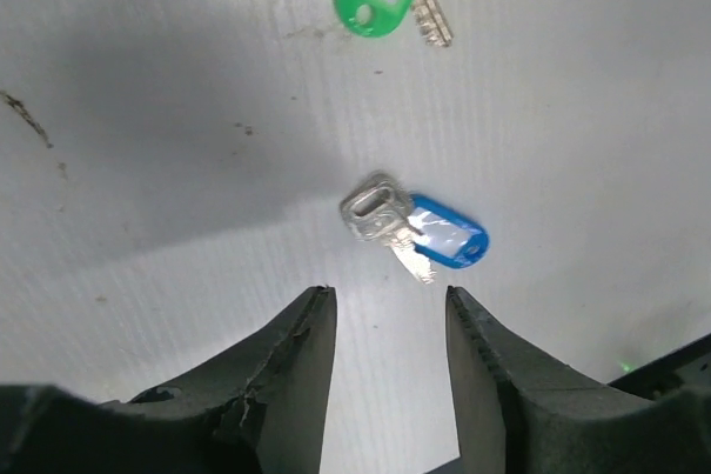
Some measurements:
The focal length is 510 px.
(1) If a level laser beam moves upward across the image from its bottom, which of the small silver key seen at (430, 21) or the blue tag seen at (451, 242) does it cross first? Answer in JSON.
Solution: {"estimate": "the blue tag"}
(2) Calling sorted(objects, key=lambda o: o.y) on pixel coordinates with y pointing down, which is last, the small silver key seen at (430, 21) or the blue tag seen at (451, 242)? Answer in JSON.
Solution: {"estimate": "the blue tag"}
